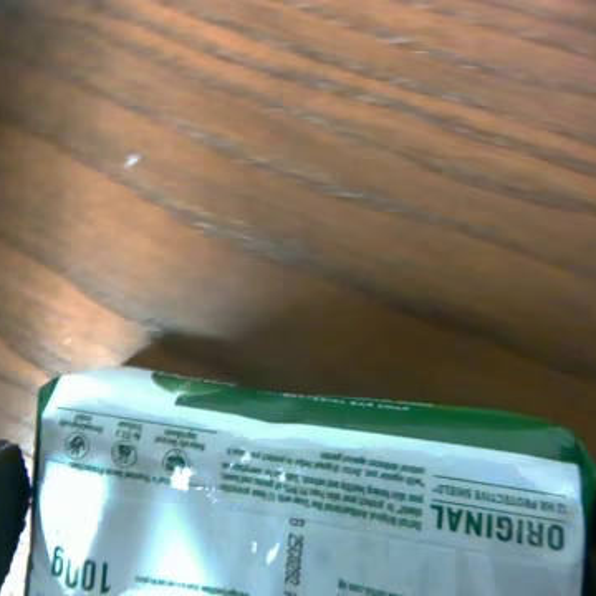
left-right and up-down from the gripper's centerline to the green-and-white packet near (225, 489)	Left by 1 cm, up by 1 cm.
